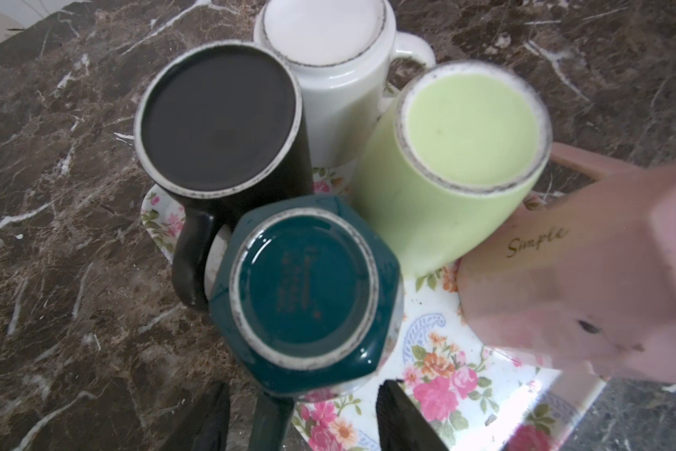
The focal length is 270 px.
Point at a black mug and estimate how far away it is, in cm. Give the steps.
Position in the image: (215, 118)
Opposite edges: (162, 189), (308, 149)
Size in pixels = sqrt((308 - 162)^2 + (189 - 149)^2) = 151 px
True size ≈ 6.6 cm
Distance = focal length * true size / size in pixels = 270 * 6.6 / 151 = 11.8 cm
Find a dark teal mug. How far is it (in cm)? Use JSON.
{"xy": [304, 286], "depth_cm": 8.4}
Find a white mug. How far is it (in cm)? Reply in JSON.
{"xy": [337, 63], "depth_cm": 14.2}
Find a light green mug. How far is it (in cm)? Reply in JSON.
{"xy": [464, 138], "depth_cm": 10.3}
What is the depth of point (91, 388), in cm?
19.6
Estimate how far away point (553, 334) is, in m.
0.120
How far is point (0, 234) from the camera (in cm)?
23.4
